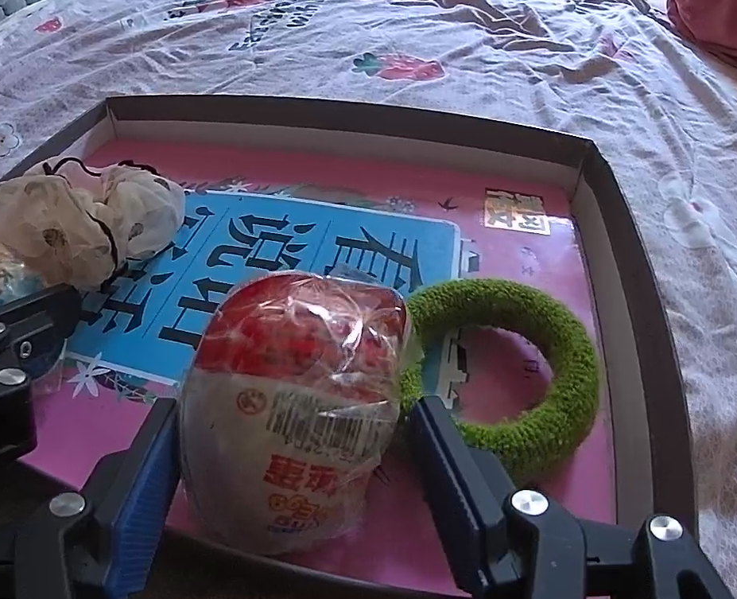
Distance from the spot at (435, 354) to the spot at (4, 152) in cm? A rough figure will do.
31 centimeters

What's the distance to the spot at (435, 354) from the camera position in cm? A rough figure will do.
17 centimeters

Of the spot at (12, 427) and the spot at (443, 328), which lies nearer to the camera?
the spot at (12, 427)

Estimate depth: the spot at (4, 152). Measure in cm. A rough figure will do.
26 centimeters

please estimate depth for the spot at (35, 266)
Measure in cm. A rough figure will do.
15 centimeters

